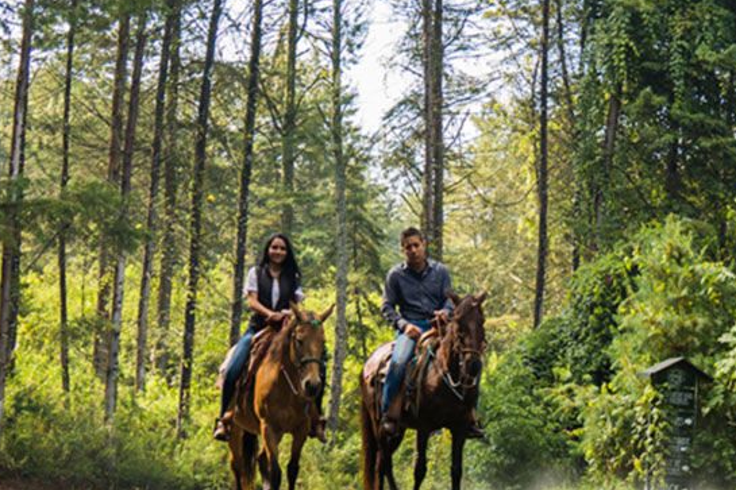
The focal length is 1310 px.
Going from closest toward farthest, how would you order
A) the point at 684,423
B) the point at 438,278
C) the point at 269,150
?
the point at 438,278 → the point at 684,423 → the point at 269,150

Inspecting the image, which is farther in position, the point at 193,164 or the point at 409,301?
the point at 193,164

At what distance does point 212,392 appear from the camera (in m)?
34.4

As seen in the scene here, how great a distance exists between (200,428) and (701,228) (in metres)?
12.9

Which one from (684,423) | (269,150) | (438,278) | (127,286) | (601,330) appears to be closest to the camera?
(438,278)

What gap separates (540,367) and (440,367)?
19.4m

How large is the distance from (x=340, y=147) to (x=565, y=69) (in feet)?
37.4

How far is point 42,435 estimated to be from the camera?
24728 millimetres

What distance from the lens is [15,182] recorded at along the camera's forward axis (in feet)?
73.4

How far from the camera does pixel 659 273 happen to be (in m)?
25.3

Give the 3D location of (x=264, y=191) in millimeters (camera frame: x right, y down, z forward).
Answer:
(-2480, -1305, 31794)

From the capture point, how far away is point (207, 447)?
91.4 feet

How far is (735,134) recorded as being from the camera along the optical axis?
114 feet

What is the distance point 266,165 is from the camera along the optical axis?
42743 millimetres

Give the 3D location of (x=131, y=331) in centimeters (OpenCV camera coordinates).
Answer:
(-803, 294, 4565)

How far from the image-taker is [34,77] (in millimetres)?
36955

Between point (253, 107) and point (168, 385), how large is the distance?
26.8 ft

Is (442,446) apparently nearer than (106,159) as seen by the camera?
Yes

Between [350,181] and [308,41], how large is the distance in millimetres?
4147

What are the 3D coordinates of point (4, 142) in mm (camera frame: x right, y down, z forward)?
(-9962, -2839, 36901)

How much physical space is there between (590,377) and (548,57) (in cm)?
1359

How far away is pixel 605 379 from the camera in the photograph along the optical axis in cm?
3070
